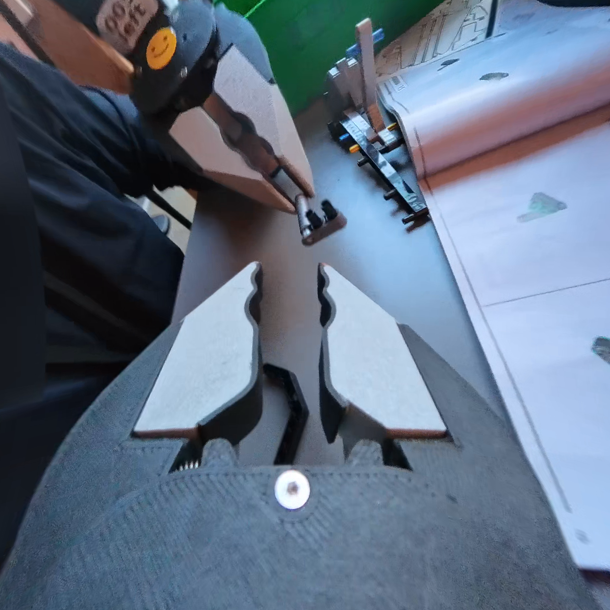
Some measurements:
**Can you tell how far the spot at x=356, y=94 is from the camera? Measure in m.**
0.227 meters.

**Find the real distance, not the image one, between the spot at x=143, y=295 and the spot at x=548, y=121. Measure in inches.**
14.7 inches.

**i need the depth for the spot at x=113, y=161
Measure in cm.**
32.7 centimeters.

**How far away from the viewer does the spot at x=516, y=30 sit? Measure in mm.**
215 millimeters.

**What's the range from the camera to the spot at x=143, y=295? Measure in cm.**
32.3 centimeters.

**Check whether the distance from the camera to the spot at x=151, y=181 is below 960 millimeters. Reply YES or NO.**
YES.

